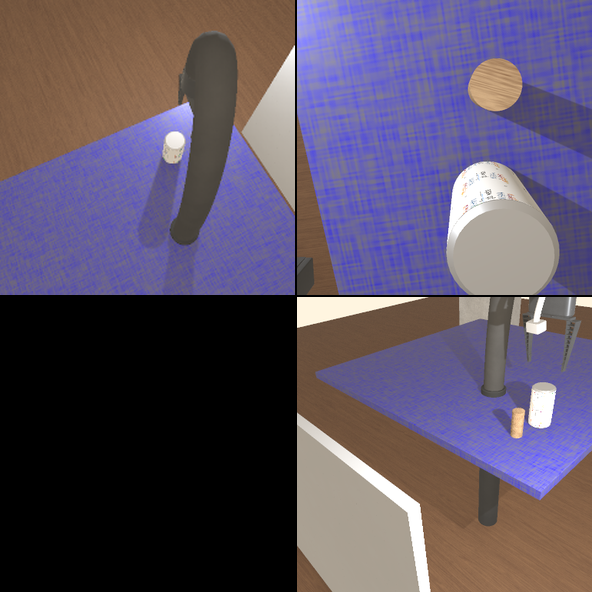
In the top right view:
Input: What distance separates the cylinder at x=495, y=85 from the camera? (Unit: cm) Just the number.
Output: 21.0
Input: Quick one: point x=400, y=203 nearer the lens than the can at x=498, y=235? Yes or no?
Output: no
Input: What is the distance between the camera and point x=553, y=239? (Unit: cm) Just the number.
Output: 18.1
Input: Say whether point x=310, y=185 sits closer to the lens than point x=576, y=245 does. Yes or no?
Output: no
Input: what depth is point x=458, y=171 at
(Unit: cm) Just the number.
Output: 30.2
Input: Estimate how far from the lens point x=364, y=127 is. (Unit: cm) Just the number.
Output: 30.0
